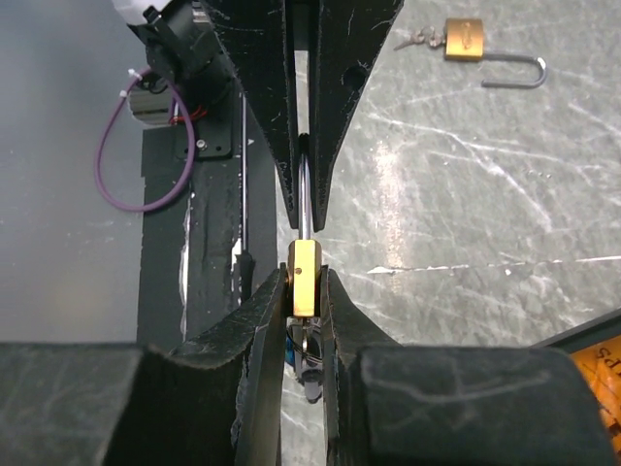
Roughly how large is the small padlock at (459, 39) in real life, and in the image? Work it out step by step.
True size ≈ 4.6 cm
Edge pixels: (446, 39), (483, 39)
Apparent size = 483 - 446 = 37 px
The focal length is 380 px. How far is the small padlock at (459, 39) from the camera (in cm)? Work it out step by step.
Distance from the camera = focal length × true size / apparent size = 380 × 4.6 / 37 = 47.2 cm
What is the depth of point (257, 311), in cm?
9.9
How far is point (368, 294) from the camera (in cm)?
41.9
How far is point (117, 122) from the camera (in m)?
0.49
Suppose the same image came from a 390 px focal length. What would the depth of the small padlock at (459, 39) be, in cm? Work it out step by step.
Distance from the camera = focal length × true size / apparent size = 390 × 4.6 / 37 = 48.5 cm
